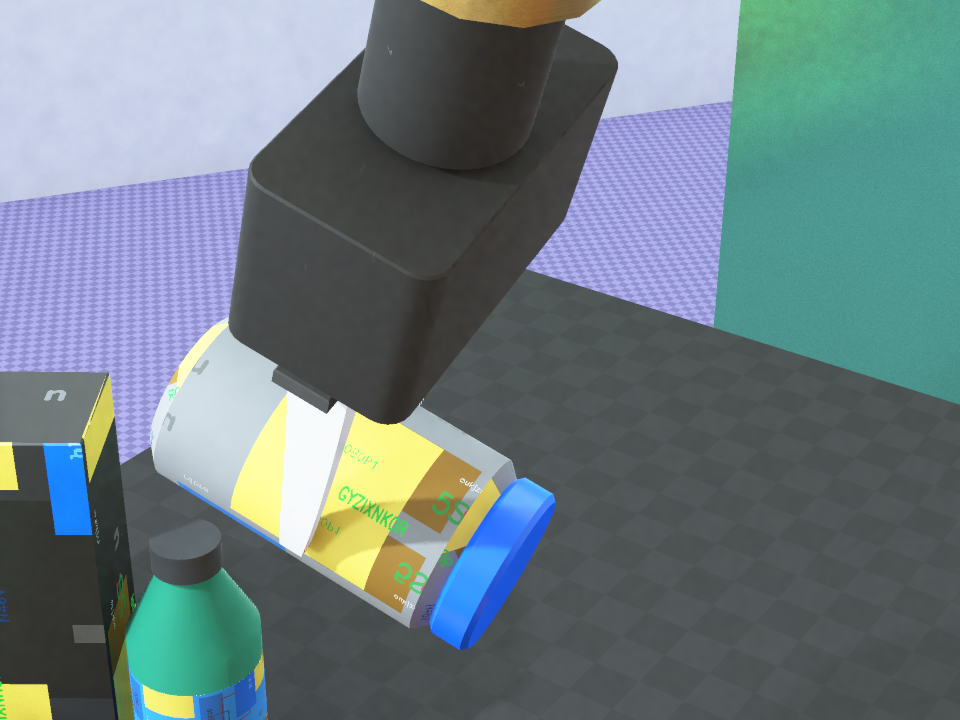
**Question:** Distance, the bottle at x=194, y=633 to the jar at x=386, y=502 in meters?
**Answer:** 0.199

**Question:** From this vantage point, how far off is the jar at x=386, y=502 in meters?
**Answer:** 0.557

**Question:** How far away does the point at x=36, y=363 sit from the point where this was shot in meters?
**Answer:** 2.781

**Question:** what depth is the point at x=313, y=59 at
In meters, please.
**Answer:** 3.427

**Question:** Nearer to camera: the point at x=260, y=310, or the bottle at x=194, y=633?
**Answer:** point at x=260, y=310

